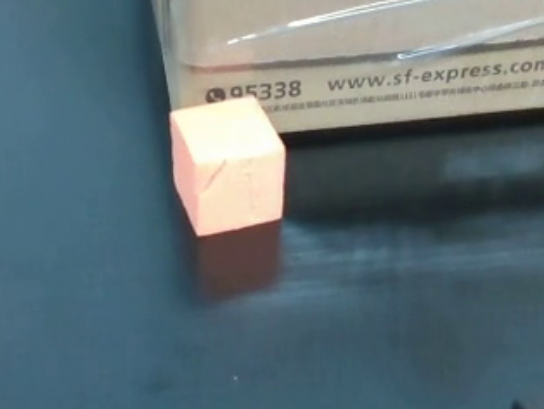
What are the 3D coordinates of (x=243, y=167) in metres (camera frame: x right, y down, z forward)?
(-0.010, -0.014, 0.385)

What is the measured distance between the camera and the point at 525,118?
1.516 feet

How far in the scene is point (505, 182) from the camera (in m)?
0.430

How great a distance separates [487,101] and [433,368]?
0.142m

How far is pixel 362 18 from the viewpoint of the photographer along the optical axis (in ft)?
1.332

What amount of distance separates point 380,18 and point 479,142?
7.6 centimetres

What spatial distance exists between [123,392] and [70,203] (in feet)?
0.332

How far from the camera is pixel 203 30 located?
1.300 feet

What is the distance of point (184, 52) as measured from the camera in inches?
15.87

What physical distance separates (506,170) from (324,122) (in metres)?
0.076

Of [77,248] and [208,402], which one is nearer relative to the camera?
[208,402]

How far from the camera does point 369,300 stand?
378 millimetres

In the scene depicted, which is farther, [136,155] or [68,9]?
[68,9]

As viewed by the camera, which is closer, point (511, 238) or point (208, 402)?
point (208, 402)

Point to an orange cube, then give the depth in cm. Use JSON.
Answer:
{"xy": [229, 165], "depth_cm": 38.3}

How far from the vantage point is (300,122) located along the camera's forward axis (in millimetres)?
442

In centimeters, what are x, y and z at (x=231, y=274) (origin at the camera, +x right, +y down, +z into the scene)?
(-1.5, 2.6, 38.7)

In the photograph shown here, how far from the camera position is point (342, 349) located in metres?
0.361
